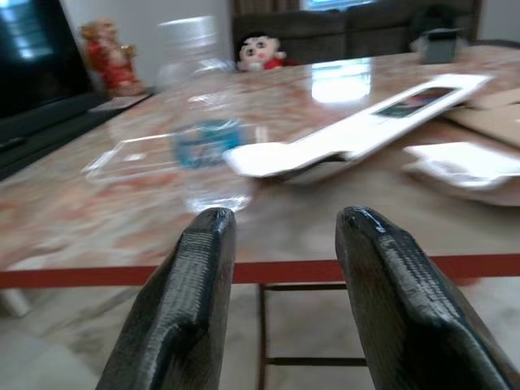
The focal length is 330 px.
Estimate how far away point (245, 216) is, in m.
0.26
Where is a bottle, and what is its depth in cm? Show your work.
Position in the image: (193, 83)
Edge pixels: (175, 122), (236, 109)
Size in the image = sqrt((236 - 175)**2 + (122 - 109)**2) = 62 px
Real size ~ 4.6 cm
Depth = focal length * real size / size in the image = 330 * 4.6 / 62 = 24.5 cm
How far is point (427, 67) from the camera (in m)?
0.78
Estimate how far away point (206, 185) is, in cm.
25.6
